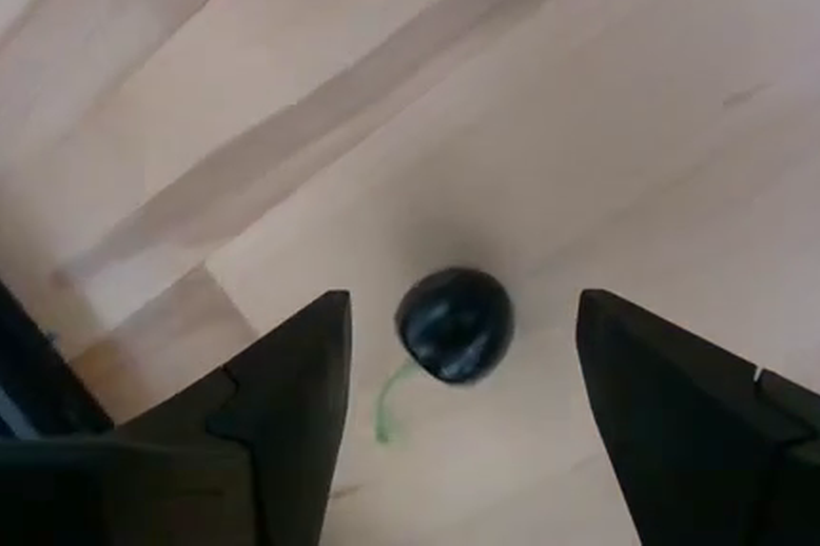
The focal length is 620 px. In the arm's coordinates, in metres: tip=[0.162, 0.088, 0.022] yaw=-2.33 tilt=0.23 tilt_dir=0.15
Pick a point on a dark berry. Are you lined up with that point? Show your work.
Dark berry: at (453, 328)
Going straight down, the gripper lands at: (461, 275)
Gap right in the image: about -0.001 m
Gap up in the image: about -0.011 m
Image right, in the arm's axes = (cos(yaw), sin(yaw)) = (cos(-2.33), sin(-2.33)) = (-0.688, -0.725)
Image up, in the arm's axes = (-sin(yaw), cos(yaw)) = (0.725, -0.688)
Move = gap right * image right + gap up * image up = -0.001 * (-0.688, -0.725) + (-0.011) * (0.725, -0.688) = (-0.007, 0.008) m
New position = tip + move = (0.162, 0.088) + (-0.007, 0.008) = (0.155, 0.096) m
Length of the move = sqrt((-0.007)^2 + 0.008^2) = 0.011 m
Lined up (within 0.02 m)? 0.011 < 0.02, so yes
